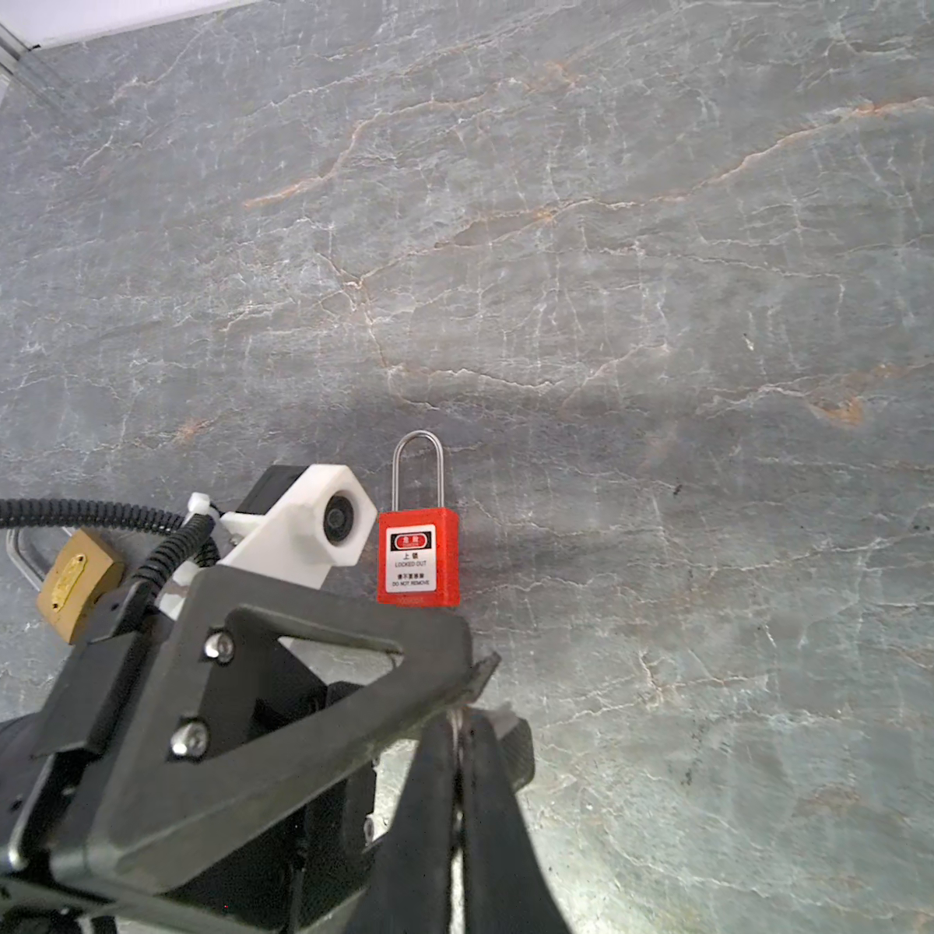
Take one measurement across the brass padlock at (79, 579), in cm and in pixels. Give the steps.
Physical size ≈ 6.0 cm
Edges: (47, 621), (107, 544)
Size in pixels = √((107 - 47)² + (621 - 544)²) = 98 px
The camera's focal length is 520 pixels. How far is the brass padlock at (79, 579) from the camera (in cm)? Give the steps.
Depth = focal length · physical size / size in pixels = 520 · 6.0 / 98 = 31.8 cm
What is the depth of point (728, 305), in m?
0.261
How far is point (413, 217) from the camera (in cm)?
34.1
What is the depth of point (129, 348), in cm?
40.4
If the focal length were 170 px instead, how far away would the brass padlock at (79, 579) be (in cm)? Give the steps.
Depth = focal length · physical size / size in pixels = 170 · 6.0 / 98 = 10.4 cm
